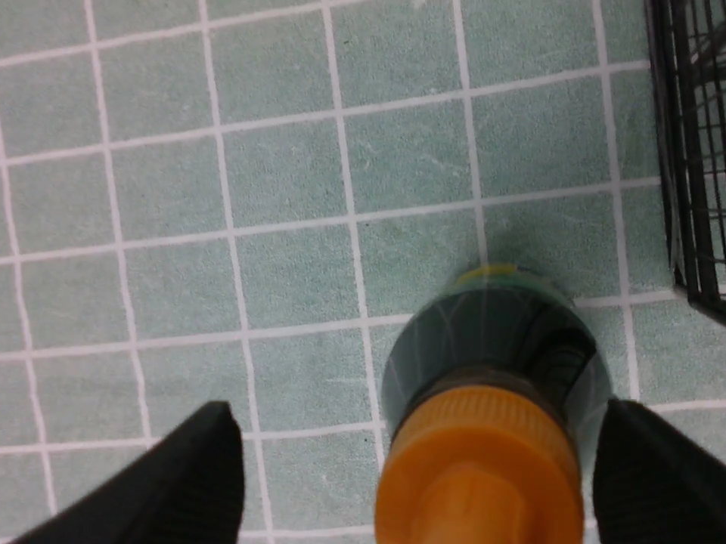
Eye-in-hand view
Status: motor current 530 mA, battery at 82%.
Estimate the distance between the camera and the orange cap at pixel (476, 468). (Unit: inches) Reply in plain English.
Around 3.6 inches.
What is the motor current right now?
530 mA
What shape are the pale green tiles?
Roughly square
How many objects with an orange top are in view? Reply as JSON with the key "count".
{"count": 1}
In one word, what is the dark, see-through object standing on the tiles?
Bottle
